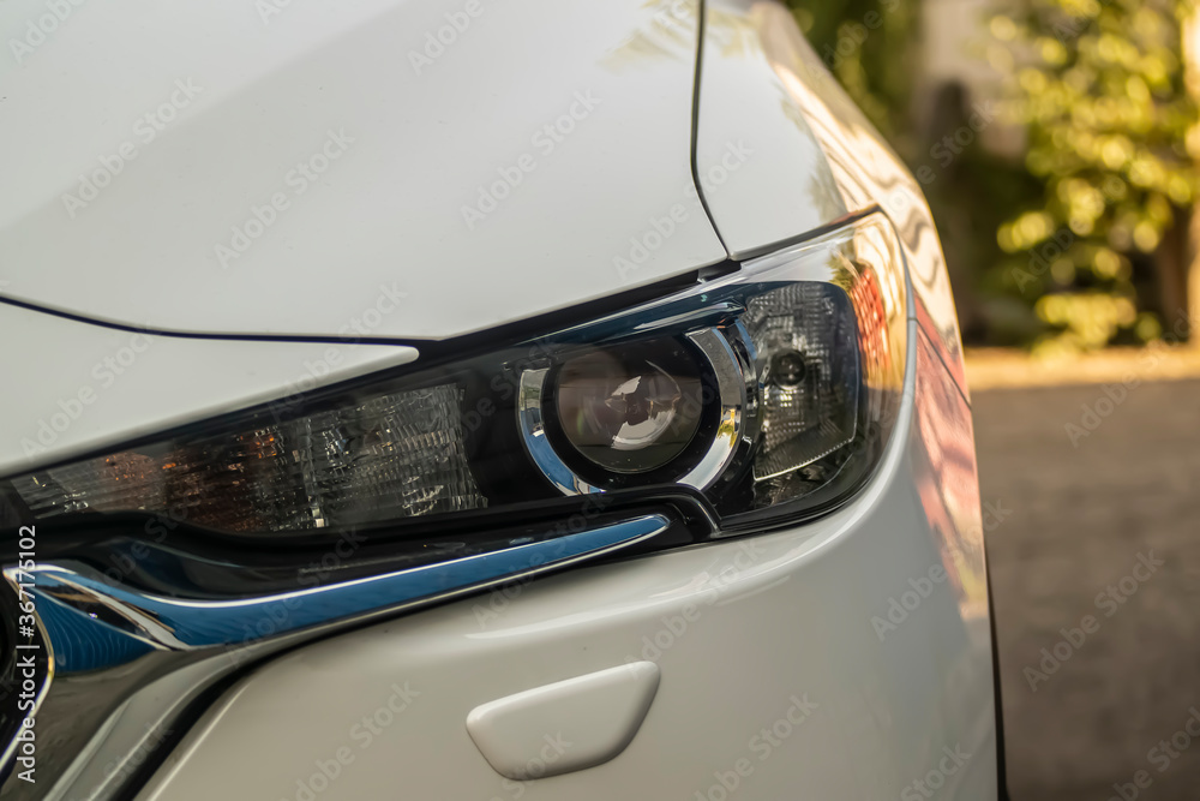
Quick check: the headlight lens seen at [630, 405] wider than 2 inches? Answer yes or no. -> yes
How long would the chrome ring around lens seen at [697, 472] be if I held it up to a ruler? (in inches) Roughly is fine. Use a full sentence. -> A ruler laid along the chrome ring around lens seen at [697, 472] would read about 4 inches.
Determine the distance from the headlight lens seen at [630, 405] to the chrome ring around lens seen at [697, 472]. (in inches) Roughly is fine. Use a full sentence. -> The distance of the headlight lens seen at [630, 405] from the chrome ring around lens seen at [697, 472] is about 2 inches.
